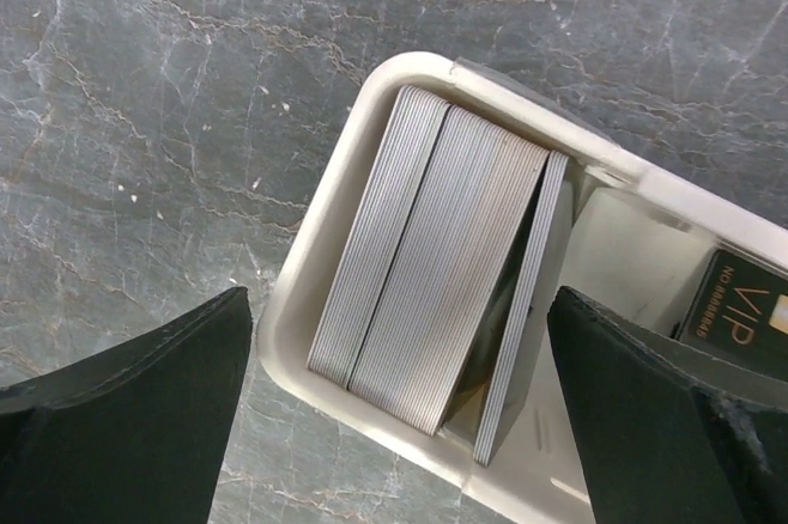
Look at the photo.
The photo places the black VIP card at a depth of 0.161 meters.
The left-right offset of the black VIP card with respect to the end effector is 0.114 meters right.
